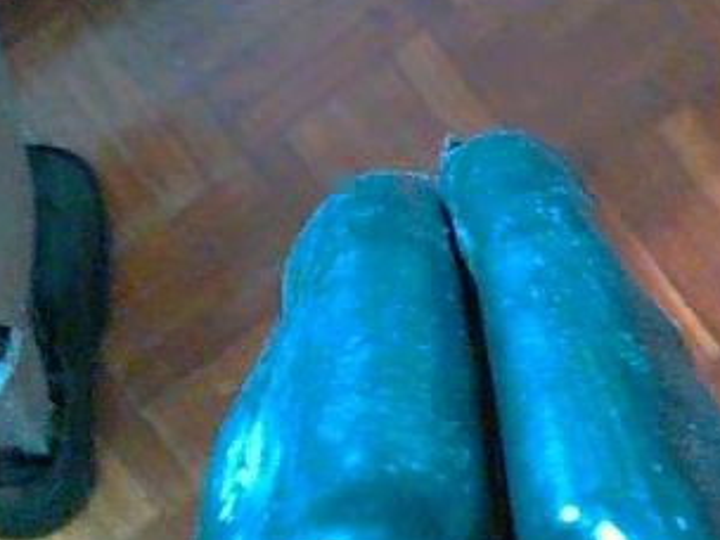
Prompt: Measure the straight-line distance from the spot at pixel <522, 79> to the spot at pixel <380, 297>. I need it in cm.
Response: Looks like 58.6 centimetres.

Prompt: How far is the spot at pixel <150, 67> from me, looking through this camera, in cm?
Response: Close to 62.0 centimetres.

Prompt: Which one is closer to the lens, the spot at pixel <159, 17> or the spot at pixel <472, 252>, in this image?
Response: The spot at pixel <472, 252> is in front.

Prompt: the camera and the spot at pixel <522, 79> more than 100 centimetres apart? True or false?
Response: false

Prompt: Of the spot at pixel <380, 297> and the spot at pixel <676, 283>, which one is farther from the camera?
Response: The spot at pixel <676, 283> is farther.

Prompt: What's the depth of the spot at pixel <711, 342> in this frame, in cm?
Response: 64.0 centimetres or so.

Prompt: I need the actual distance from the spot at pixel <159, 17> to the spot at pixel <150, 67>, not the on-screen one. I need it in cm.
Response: I'd say 3.4 centimetres.

